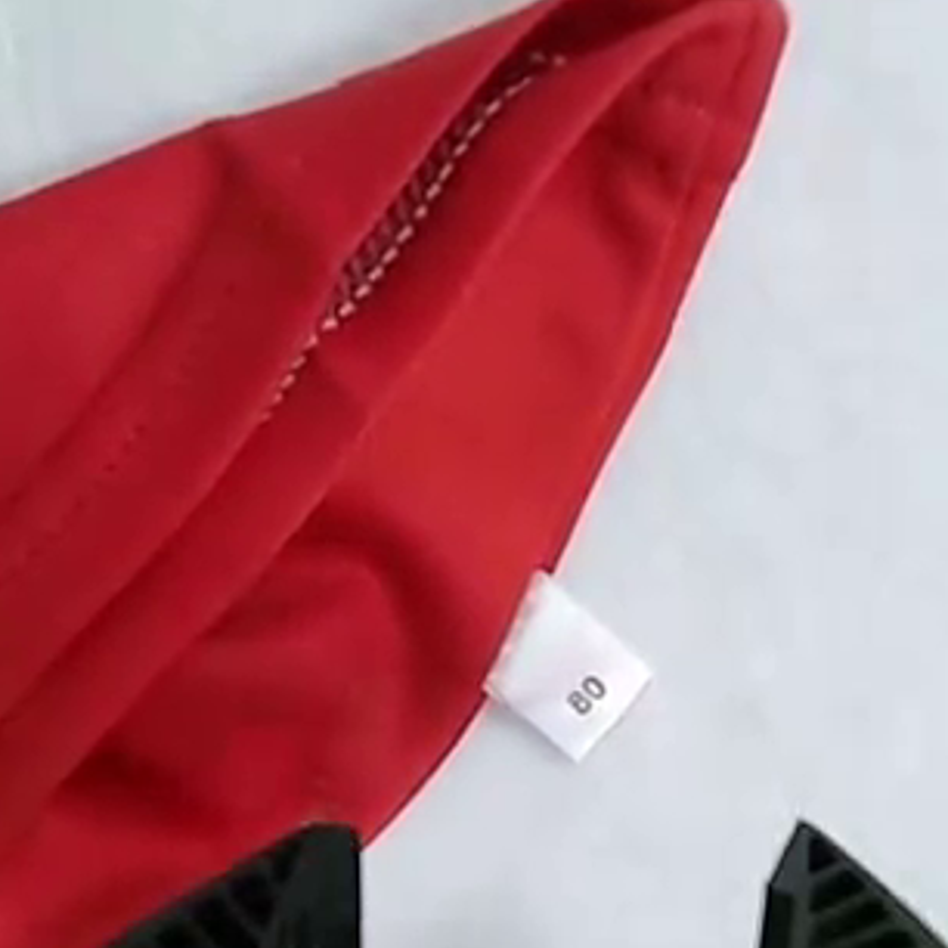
How far should the jaws open to grab the small white label? [m] Format: JSON
Answer:
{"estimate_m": 0.016}
